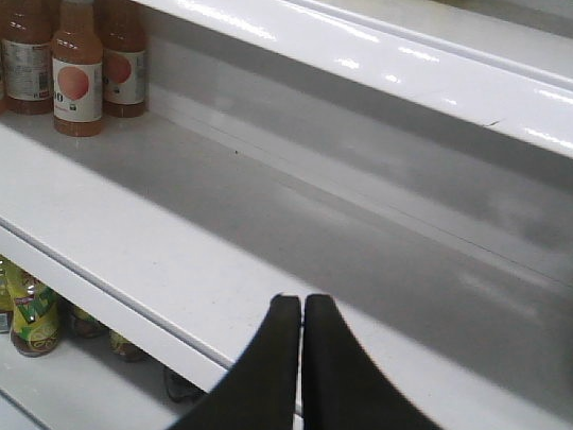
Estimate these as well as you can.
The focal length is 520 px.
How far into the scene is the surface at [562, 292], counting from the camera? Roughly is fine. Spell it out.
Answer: Sixty-three centimetres.
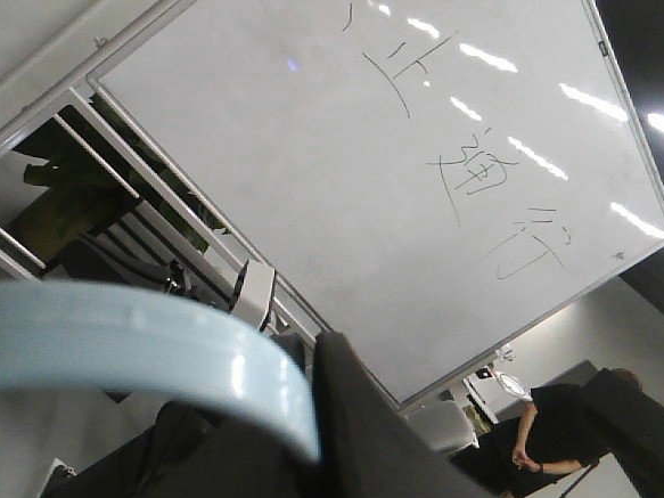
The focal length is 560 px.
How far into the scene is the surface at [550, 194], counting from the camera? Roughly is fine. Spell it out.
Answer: One hundred thirty-one centimetres.
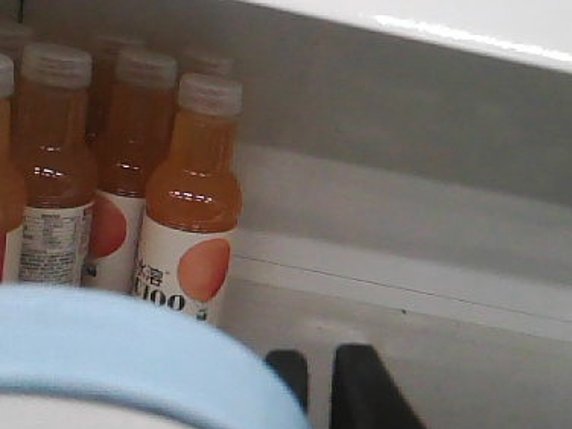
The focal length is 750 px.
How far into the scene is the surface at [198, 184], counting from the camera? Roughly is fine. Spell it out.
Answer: Forty-seven centimetres.
